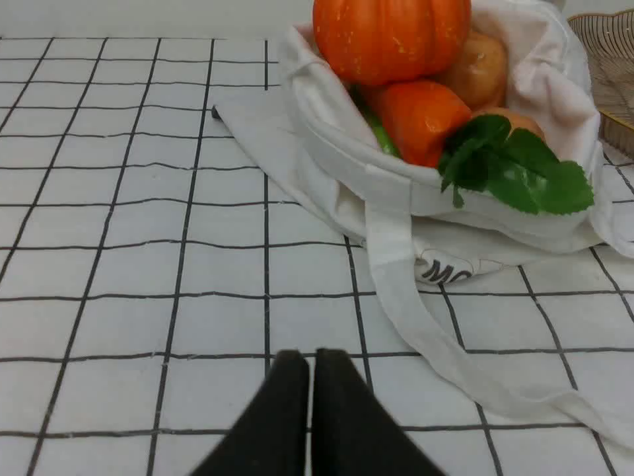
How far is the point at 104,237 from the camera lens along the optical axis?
1.126ft

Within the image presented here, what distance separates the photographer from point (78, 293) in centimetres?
31.1

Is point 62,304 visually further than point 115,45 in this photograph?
No

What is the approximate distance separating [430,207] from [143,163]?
7.93 inches

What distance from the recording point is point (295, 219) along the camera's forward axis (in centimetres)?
36.2

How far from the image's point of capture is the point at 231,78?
0.49 m

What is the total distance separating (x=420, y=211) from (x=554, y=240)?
0.08 meters

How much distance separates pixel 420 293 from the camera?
0.32m

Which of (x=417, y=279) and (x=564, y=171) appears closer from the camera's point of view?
(x=564, y=171)

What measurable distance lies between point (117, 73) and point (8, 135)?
11.0cm

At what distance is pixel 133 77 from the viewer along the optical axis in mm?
484

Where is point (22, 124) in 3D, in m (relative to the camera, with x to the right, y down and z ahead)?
(-0.212, -0.082, 0.426)

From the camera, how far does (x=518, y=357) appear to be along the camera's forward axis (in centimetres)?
29.5

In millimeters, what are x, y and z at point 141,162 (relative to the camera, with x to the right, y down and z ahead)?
(-118, -50, 399)

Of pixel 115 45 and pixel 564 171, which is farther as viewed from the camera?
pixel 115 45

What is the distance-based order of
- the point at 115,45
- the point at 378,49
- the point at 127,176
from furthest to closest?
the point at 115,45 > the point at 127,176 > the point at 378,49

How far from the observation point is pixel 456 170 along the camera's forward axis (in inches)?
10.60

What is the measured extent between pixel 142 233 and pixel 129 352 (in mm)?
86

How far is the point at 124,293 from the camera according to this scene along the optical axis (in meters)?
0.31

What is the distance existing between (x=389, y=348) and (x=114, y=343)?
0.14 meters

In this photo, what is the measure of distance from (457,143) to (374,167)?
42 mm

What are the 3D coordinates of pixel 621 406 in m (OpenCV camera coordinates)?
(0.139, 0.077, 0.278)

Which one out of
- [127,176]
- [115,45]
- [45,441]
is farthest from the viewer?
[115,45]
